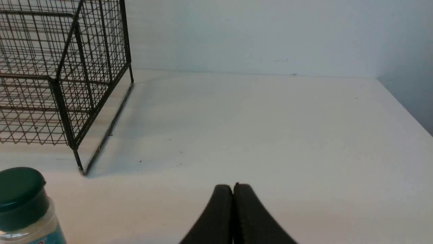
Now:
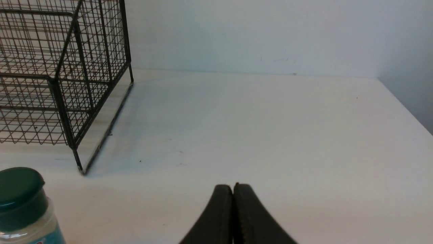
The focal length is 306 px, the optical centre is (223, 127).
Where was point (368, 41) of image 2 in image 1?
[368, 41]
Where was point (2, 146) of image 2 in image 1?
[2, 146]
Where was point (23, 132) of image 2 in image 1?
[24, 132]
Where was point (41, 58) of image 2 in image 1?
[41, 59]
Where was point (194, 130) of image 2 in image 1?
[194, 130]
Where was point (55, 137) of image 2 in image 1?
[56, 137]
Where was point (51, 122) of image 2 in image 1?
[52, 123]
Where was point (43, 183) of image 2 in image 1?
[44, 183]
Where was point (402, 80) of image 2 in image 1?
[402, 80]
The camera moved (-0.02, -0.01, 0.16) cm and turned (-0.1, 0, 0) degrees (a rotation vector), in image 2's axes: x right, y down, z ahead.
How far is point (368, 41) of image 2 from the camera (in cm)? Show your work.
Match in image 1: (368, 41)
Lens distortion: small
Corrected for the turn = (368, 41) rotated by (0.1, 0, 0) degrees = (368, 40)
Parallax in y = 40 − 41 = -1 px, too small to triangulate
Depth ≈ 54.5 cm
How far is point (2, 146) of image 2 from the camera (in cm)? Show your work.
Match in image 1: (2, 146)
Lens distortion: small
Corrected for the turn = (2, 146) rotated by (0.1, 0, 0) degrees = (2, 145)
Parallax in y = 145 − 146 = -1 px, too small to triangulate
Depth ≈ 38.7 cm
